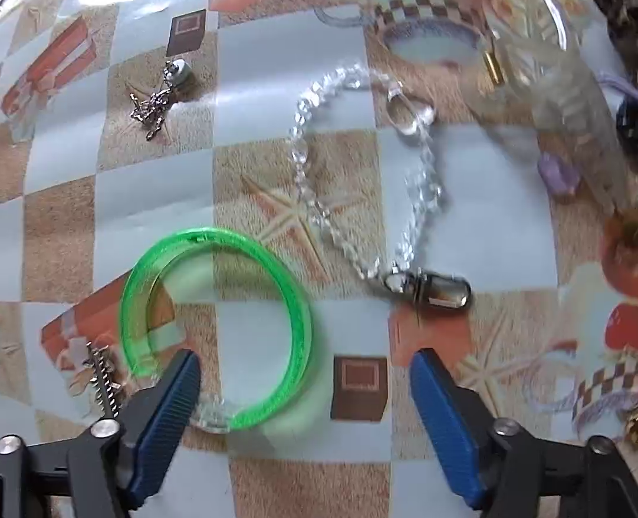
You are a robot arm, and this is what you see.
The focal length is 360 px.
the spot at pixel <242, 481> or the spot at pixel <9, 395> farther away = The spot at pixel <9, 395>.
the spot at pixel <20, 164> distance from viewpoint = 6 in.
camera proximity the spot at pixel <582, 294> vs the spot at pixel <144, 362> = The spot at pixel <582, 294>.
camera range to the spot at pixel <451, 312> = 5 in.
lens-to-spot at pixel <418, 483> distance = 5 in.
the spot at pixel <20, 164>–the spot at pixel <242, 481> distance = 9 in.
